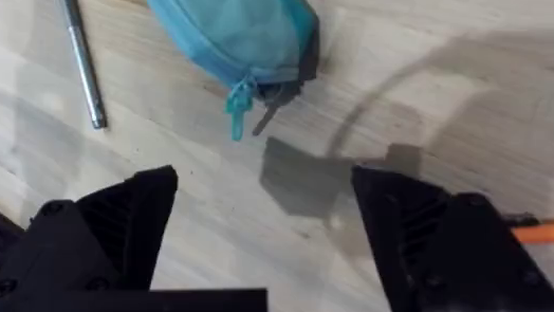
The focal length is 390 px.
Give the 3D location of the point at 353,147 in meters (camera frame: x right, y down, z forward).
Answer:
(0.054, -0.006, 0.276)

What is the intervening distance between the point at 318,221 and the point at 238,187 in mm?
71

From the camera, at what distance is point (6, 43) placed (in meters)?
0.402

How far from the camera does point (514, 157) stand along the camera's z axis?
0.238 meters

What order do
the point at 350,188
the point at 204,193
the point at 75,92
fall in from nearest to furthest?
1. the point at 350,188
2. the point at 204,193
3. the point at 75,92

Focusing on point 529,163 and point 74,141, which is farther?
point 74,141

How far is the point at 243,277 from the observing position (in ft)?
1.088

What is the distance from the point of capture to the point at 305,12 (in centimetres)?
25.8

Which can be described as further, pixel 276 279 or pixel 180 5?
pixel 276 279

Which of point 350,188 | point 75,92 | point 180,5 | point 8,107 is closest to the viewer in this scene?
point 180,5

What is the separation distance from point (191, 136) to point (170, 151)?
0.091 ft

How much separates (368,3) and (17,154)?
0.405 meters

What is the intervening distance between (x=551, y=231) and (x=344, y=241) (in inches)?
4.95

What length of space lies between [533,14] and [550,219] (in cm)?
12.0

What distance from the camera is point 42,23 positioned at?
1.230 feet

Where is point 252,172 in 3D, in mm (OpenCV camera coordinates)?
(-20, 14, 311)

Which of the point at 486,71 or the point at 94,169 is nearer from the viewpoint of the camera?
the point at 486,71

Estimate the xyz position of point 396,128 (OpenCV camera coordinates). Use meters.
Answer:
(0.080, -0.019, 0.262)

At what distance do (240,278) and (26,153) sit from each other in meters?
0.282

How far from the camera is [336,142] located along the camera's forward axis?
0.917 feet

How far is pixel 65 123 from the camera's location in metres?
0.386

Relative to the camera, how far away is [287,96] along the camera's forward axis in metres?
0.288

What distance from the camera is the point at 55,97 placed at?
1.266ft
